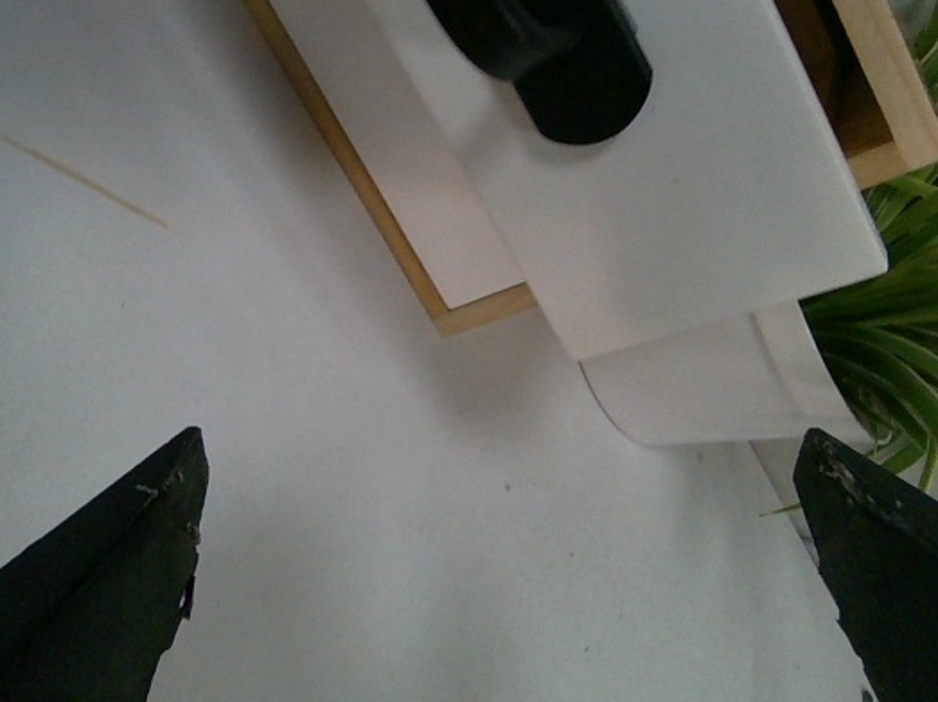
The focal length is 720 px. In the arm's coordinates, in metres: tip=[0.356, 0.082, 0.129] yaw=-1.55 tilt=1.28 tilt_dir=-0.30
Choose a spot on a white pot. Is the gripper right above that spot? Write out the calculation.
White pot: at (717, 376)
Spot straight below the gripper: (27, 595)
Offset right in the picture ~ 0.266 m
Offset up in the picture ~ 0.138 m
Picture right, in the arm's axes = (cos(yaw), sin(yaw)) = (cos(-1.55), sin(-1.55)) = (0.021, -1.000)
Picture up, in the arm's axes = (-sin(yaw), cos(yaw)) = (1.000, 0.021)
Move = offset right * picture right + offset up * picture up = 0.266 * (0.021, -1.000) + 0.138 * (1.000, 0.021) = (0.144, -0.263) m
Target = tip + move = (0.356, 0.082) + (0.144, -0.263) = (0.500, -0.181) m
Distance to move = sqrt(0.144**2 + (-0.263)**2) = 0.300 m
Lined up (within 0.02 m)? 0.300 >= 0.02, so no
